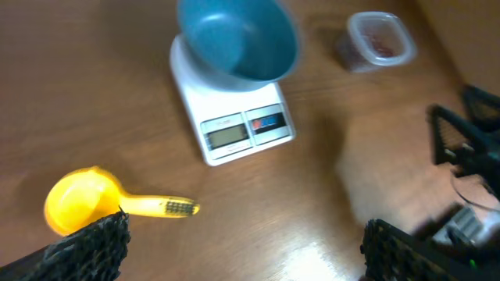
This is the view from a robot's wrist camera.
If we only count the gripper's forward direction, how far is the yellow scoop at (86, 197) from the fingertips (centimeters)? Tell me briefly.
13.9cm ahead.
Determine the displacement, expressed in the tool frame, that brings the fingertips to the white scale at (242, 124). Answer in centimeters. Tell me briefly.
The gripper should go 1.2cm left, 7.1cm down and 27.7cm forward.
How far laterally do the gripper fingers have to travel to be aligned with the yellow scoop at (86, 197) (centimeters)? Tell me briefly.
It's 17.2cm left.
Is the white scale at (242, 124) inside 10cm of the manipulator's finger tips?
No.
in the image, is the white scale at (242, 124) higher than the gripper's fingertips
Yes.
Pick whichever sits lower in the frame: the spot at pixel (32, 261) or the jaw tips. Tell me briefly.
In the frame, the spot at pixel (32, 261) appears lower than the jaw tips.
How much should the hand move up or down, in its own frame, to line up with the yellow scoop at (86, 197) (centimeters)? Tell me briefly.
It's 9.8cm down.
